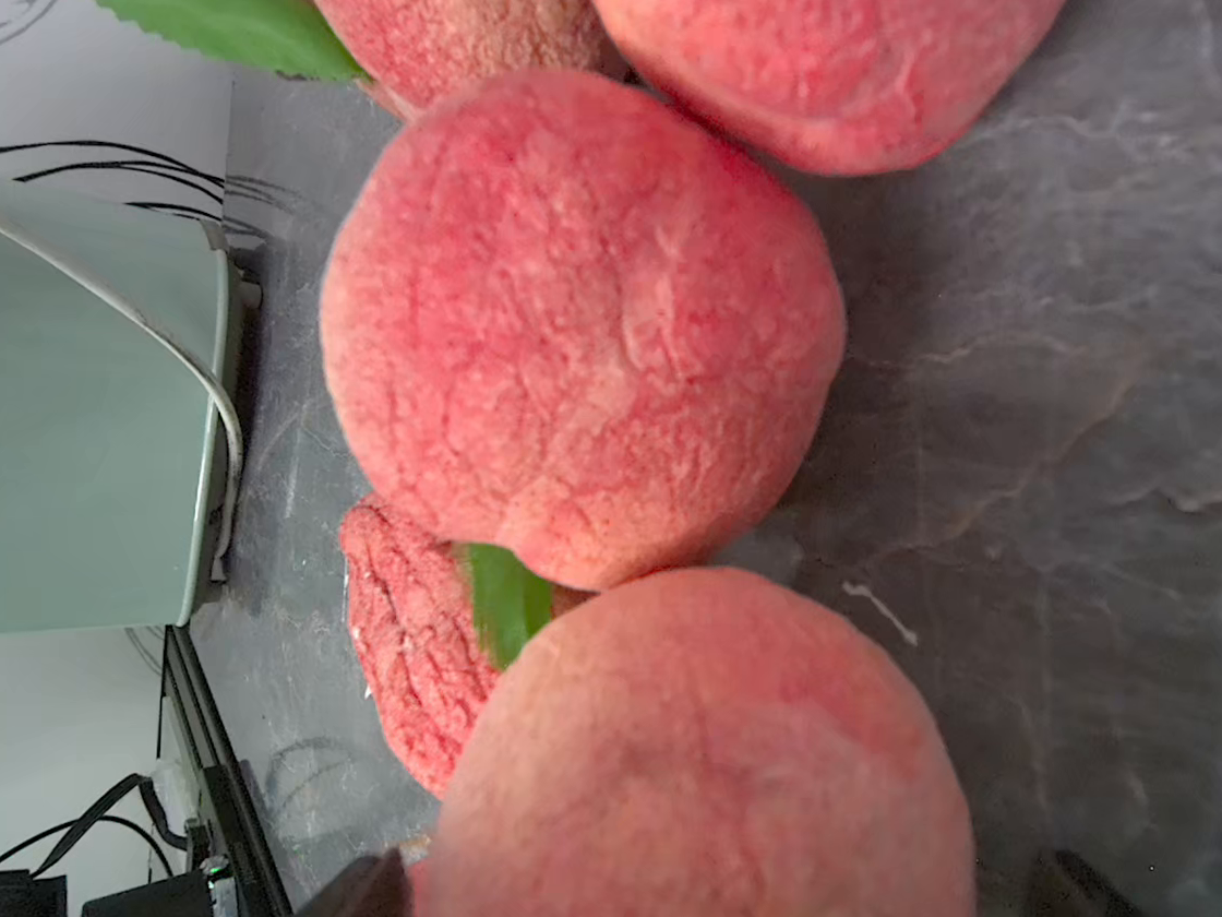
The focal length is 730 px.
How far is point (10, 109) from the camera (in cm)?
48.7
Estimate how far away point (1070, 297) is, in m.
0.097
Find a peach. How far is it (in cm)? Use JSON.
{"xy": [707, 831], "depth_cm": 6.8}
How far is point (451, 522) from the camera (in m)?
0.099
